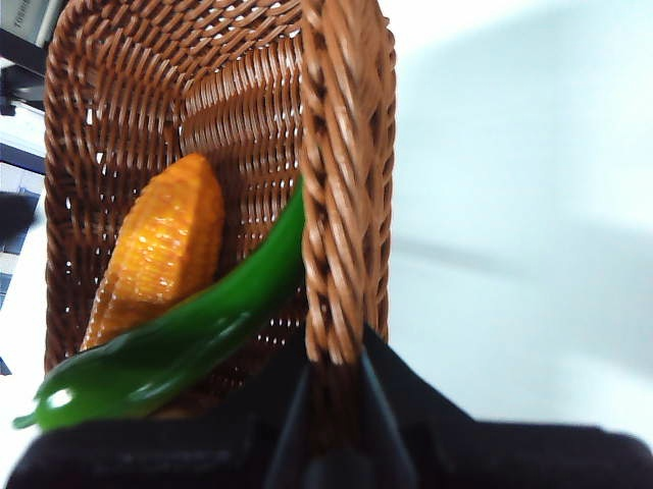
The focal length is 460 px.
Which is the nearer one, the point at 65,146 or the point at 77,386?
the point at 77,386

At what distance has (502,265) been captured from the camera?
0.281 metres

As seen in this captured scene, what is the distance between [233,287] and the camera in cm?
15.7

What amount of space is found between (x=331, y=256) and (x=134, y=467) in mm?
60

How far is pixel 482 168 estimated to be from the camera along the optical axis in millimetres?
305

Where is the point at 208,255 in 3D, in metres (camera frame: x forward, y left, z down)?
(0.208, 0.057, 0.005)

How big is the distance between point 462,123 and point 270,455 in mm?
293

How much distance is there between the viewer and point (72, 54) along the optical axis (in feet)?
0.738

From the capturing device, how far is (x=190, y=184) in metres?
0.207

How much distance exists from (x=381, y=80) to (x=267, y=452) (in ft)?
0.303

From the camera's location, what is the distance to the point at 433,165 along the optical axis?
329 millimetres

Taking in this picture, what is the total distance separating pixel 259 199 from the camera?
213 mm

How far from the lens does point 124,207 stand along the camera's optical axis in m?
0.244

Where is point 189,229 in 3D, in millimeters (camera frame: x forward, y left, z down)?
(197, 62, -6)

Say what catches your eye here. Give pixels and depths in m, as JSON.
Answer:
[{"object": "corn", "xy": [163, 246], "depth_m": 0.193}]

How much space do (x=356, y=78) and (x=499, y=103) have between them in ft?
0.778

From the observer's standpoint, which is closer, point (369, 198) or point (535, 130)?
point (369, 198)
